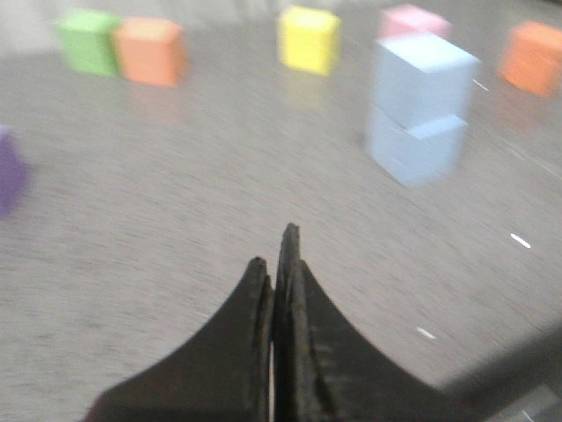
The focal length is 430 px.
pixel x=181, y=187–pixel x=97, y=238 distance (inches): 3.5
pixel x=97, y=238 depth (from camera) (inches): 14.5
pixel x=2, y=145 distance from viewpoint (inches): 15.0
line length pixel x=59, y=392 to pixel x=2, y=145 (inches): 8.9
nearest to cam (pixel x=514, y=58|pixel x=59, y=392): pixel x=59, y=392
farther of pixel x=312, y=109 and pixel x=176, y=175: pixel x=312, y=109
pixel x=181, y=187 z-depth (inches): 16.5
